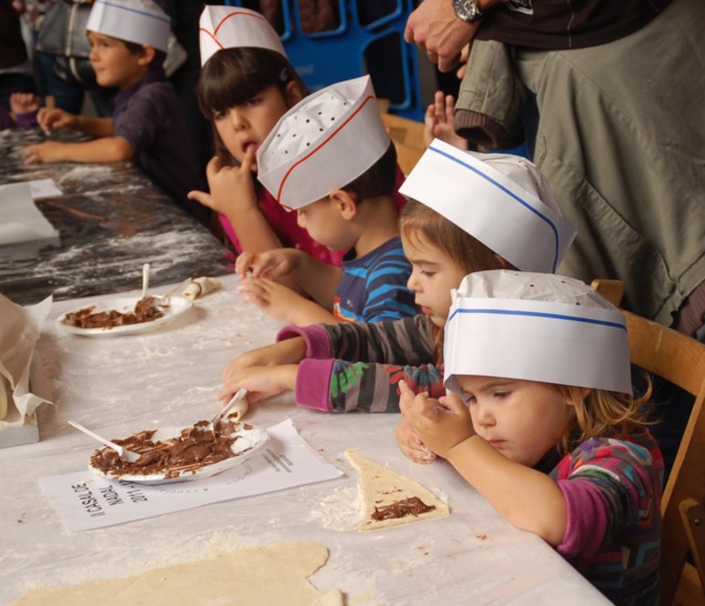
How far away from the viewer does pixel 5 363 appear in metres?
1.55

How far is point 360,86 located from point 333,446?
103 cm

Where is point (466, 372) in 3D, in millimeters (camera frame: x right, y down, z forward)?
(147, 90, 1241)

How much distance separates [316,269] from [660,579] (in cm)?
115

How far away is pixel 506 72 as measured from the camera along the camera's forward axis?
190 centimetres

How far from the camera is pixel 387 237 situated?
2104 mm

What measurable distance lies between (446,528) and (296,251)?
132 centimetres

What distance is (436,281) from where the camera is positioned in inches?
63.0

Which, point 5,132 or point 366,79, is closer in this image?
point 366,79

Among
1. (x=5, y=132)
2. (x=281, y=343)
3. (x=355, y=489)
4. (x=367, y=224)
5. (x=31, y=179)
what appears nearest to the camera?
(x=355, y=489)

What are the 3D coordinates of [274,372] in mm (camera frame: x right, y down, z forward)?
(-122, 108, 1492)

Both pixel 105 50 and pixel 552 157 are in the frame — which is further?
pixel 105 50

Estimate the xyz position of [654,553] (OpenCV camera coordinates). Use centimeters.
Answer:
(38, 32, 122)

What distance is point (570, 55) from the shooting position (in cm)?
180

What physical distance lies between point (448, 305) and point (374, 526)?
582 millimetres

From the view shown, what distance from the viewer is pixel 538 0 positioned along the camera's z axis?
178cm

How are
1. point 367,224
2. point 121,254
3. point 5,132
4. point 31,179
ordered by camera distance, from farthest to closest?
point 5,132, point 31,179, point 121,254, point 367,224

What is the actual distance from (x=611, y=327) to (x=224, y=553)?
0.56 metres

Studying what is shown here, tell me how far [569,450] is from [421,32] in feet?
3.33

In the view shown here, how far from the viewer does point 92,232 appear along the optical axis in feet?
8.89

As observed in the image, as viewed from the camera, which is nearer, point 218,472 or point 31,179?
point 218,472

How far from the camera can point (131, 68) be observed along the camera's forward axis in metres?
4.17

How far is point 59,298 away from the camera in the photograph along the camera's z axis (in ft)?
7.01
